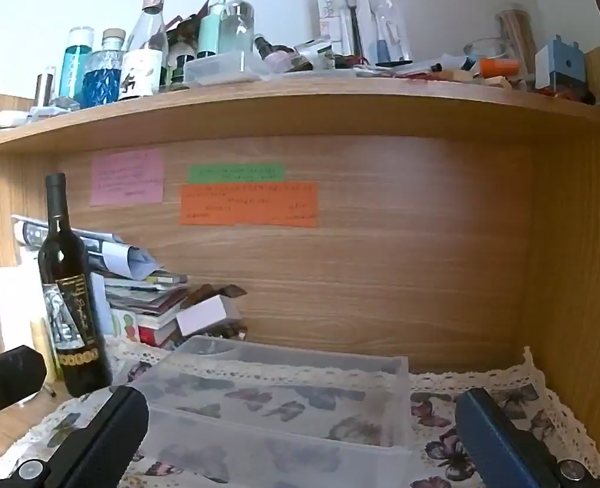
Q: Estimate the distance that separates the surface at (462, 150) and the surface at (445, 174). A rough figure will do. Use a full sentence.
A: Measured in 3D, the distance from the surface at (462, 150) to the surface at (445, 174) is 42 millimeters.
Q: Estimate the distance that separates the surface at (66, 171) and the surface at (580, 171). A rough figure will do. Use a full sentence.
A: Measured in 3D, the distance from the surface at (66, 171) to the surface at (580, 171) is 766 millimeters.
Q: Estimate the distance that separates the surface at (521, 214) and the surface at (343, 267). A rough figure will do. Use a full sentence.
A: Measured in 3D, the distance from the surface at (521, 214) to the surface at (343, 267) is 274 millimeters.
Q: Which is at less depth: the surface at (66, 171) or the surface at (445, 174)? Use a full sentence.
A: In the comparison between the surface at (66, 171) and the surface at (445, 174), the closer to the camera is the surface at (445, 174).
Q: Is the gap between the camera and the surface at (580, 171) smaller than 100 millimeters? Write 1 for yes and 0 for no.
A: 0
